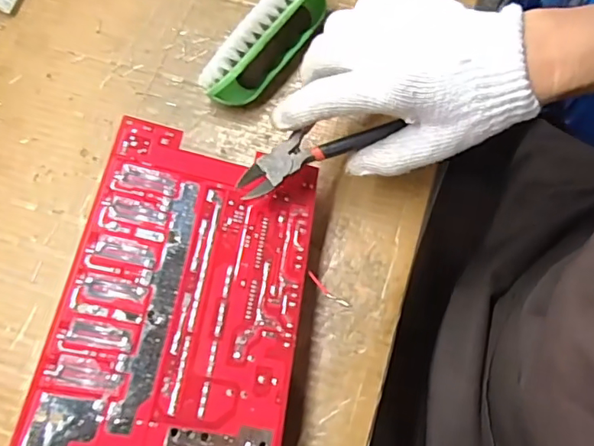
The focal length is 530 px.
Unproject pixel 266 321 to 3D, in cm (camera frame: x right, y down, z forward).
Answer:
(-1.7, 5.6, 31.4)

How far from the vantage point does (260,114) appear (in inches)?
15.65

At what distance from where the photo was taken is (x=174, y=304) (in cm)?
30.2

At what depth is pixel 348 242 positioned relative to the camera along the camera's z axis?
0.365 meters

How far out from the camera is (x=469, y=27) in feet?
0.918

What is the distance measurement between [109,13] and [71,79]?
0.066m

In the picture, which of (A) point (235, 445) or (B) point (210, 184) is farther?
(B) point (210, 184)

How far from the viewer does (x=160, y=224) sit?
31.2 cm

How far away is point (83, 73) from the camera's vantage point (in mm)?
416

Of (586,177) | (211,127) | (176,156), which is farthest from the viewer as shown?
(586,177)

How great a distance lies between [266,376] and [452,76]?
0.635ft

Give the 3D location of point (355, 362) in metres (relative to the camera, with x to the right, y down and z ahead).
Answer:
(0.038, 0.087, 0.342)

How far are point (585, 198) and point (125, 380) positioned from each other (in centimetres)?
40.7

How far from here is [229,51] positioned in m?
0.356

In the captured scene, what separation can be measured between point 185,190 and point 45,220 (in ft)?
0.420

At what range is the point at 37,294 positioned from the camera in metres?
0.369

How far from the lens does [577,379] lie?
218 mm

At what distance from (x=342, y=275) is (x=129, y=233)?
0.140 m

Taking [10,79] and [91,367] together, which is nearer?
[91,367]

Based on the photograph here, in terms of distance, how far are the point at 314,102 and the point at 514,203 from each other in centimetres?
30.6

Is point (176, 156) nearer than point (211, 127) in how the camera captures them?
Yes

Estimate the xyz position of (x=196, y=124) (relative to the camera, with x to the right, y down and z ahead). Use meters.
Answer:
(-0.076, -0.076, 0.396)

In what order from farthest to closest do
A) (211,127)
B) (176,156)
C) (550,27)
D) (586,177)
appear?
(586,177) → (211,127) → (176,156) → (550,27)
